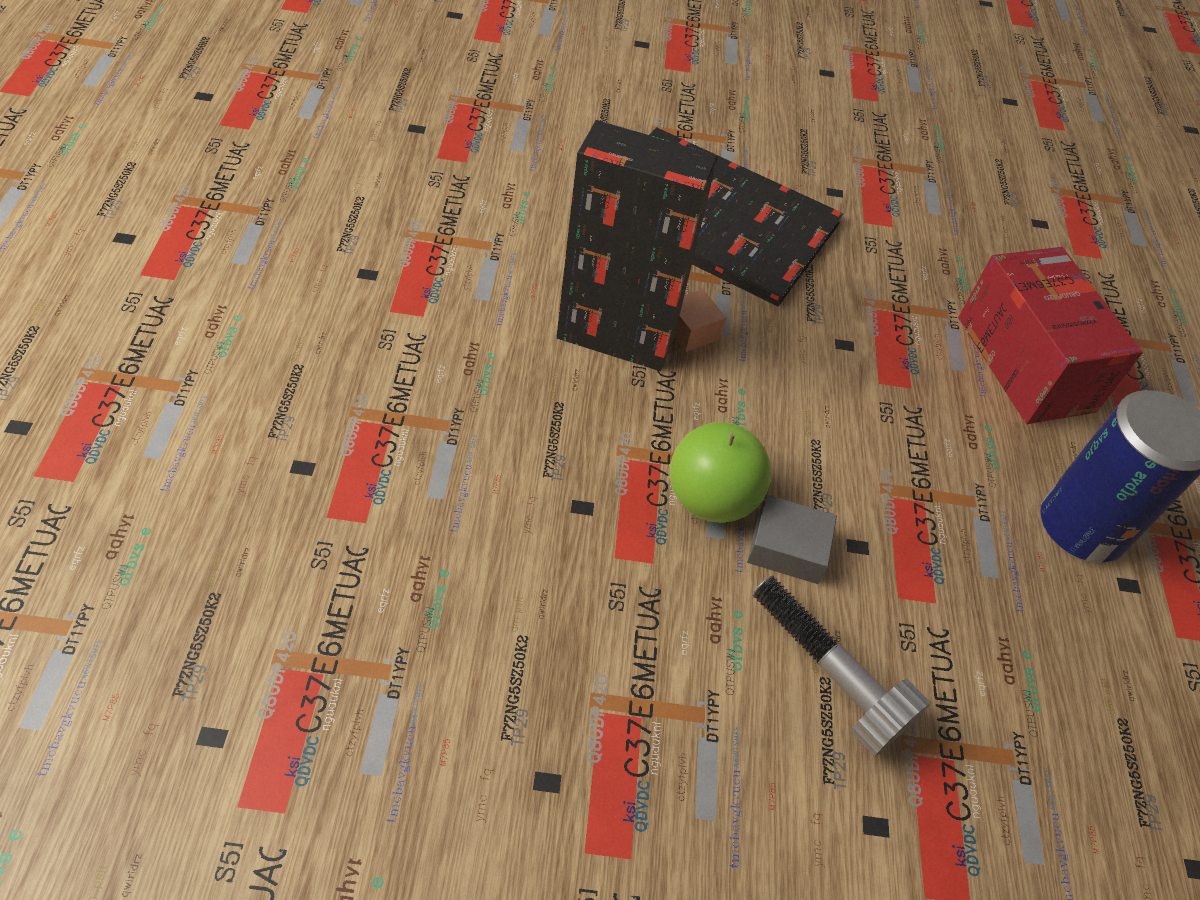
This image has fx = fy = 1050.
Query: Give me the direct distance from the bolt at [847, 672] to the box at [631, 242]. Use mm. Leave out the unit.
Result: 322
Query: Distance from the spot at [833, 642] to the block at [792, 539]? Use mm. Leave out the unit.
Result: 82
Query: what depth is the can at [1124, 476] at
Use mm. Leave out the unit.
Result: 686
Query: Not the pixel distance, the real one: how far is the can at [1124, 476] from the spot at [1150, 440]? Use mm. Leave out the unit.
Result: 30
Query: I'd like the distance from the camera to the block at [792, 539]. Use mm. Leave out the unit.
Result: 711
